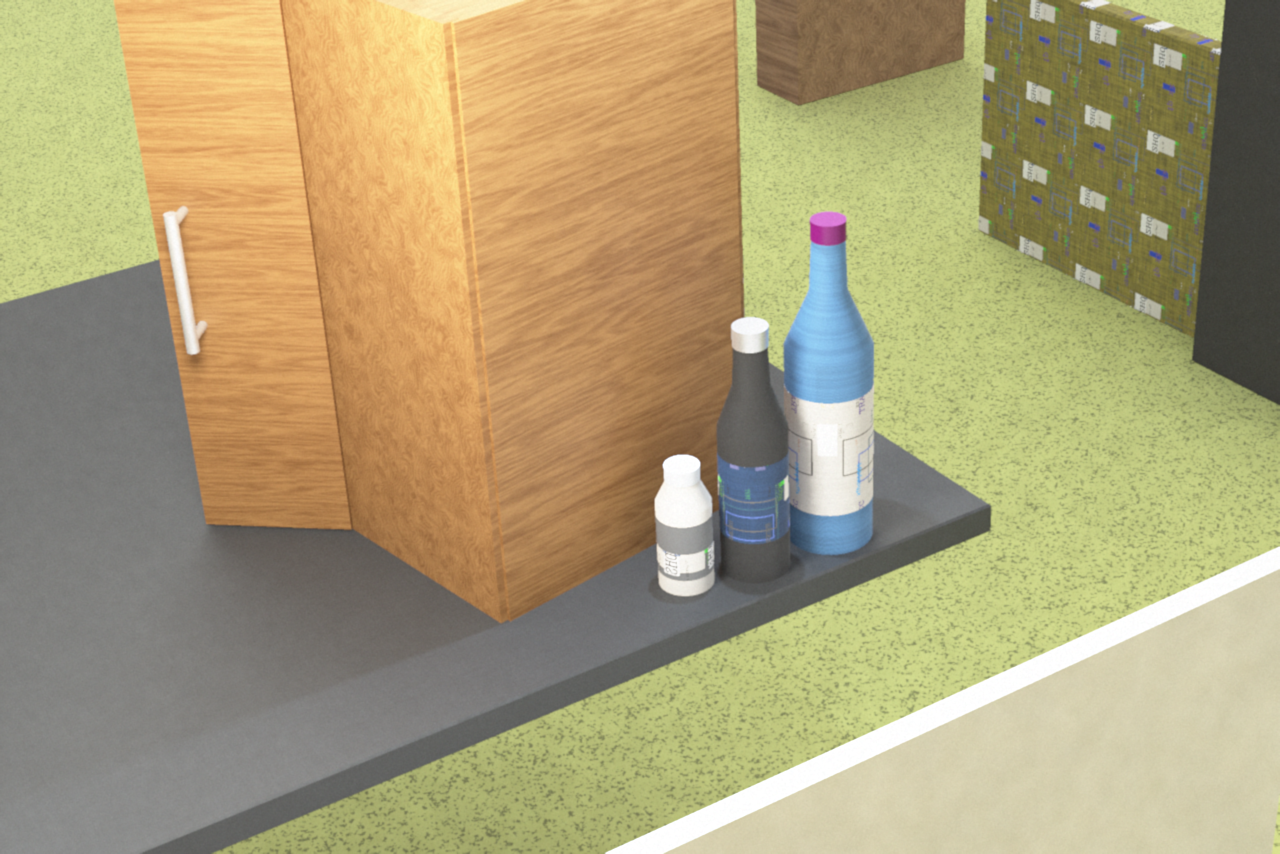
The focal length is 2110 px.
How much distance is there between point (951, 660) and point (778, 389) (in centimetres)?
84.8

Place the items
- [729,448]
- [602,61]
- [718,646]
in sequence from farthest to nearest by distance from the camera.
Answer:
[718,646], [729,448], [602,61]

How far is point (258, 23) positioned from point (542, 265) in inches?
11.70

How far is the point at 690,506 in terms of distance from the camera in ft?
5.73

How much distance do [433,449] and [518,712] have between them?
23.0 centimetres

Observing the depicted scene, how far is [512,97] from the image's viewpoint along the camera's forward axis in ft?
5.15

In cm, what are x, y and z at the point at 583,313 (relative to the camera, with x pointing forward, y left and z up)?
(169.9, 4.6, 9.2)

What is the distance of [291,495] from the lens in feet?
6.20

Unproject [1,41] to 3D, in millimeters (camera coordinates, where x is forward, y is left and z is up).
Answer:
(5246, 1590, 960)

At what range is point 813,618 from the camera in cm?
291.5

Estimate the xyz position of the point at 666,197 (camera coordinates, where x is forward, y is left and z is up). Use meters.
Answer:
(1.718, -0.022, 0.187)

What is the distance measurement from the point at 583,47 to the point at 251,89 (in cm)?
28.7

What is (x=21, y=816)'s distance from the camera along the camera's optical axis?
5.165 ft

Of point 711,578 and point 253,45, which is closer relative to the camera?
point 253,45

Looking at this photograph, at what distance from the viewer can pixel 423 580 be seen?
5.990ft

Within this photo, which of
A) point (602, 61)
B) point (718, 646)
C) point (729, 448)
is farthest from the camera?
point (718, 646)

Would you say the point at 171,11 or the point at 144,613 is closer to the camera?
the point at 171,11

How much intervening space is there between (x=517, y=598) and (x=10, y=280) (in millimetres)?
2537

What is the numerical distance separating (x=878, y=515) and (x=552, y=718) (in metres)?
0.97

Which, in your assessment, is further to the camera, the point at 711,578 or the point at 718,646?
the point at 718,646

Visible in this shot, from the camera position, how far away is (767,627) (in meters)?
2.90

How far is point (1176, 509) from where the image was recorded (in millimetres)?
3113

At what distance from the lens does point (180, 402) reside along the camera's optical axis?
2130mm
